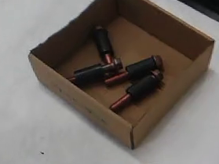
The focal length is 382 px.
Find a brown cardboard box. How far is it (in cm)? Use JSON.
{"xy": [80, 92], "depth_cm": 40.2}
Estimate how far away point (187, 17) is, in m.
0.518
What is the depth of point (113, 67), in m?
0.454
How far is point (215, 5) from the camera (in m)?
0.565
